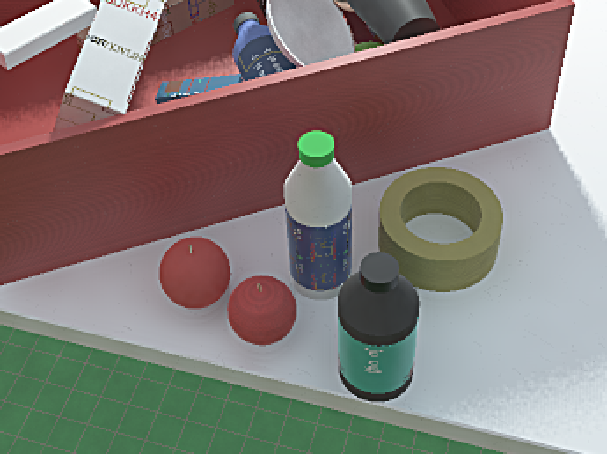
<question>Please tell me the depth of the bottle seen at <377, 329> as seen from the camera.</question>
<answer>30.1 inches</answer>
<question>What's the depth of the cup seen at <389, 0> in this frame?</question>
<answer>35.9 inches</answer>
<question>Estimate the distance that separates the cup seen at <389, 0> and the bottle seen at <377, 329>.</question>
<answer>13.1 inches</answer>
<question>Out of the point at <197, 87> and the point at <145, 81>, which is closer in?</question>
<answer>The point at <197, 87></answer>
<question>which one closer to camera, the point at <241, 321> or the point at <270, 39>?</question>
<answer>The point at <241, 321></answer>
